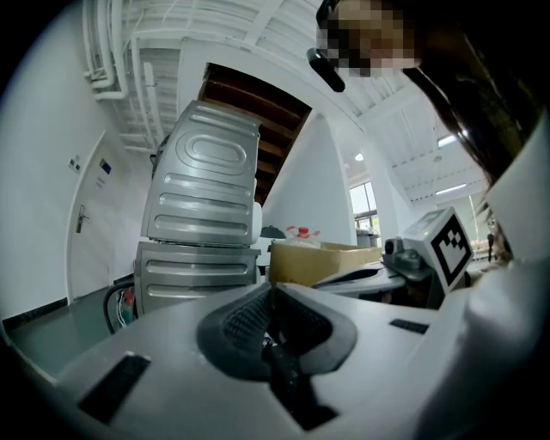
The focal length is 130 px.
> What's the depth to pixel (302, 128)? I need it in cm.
About 137.5 centimeters.
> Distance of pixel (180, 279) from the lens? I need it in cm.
It's roughly 39.8 centimeters from the lens.
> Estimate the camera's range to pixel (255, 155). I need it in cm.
Around 67.1 centimeters.
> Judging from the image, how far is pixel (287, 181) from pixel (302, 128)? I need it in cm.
That's roughly 71.2 centimeters.
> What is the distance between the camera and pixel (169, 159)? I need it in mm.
Maybe 436 millimeters.
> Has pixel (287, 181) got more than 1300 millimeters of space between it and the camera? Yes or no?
Yes
